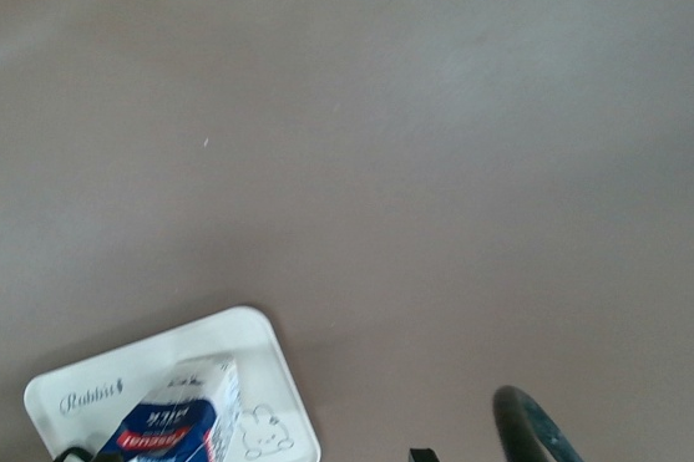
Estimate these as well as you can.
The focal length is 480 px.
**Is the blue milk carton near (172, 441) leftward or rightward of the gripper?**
left

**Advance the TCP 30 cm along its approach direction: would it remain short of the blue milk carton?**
no

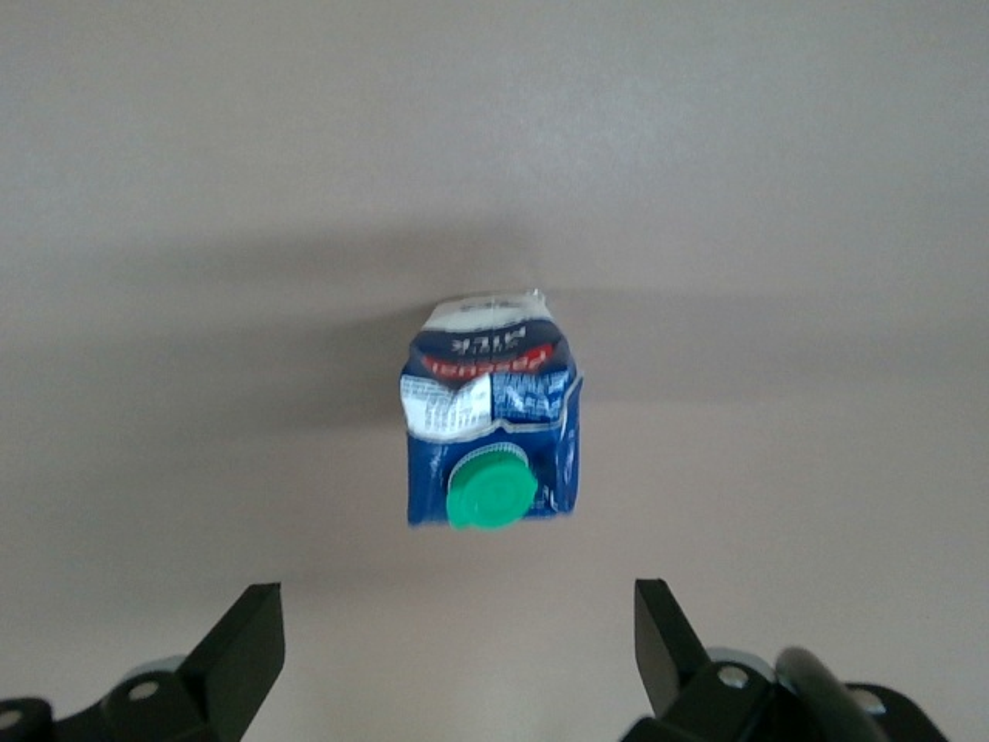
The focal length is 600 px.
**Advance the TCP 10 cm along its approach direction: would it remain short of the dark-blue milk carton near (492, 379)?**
no

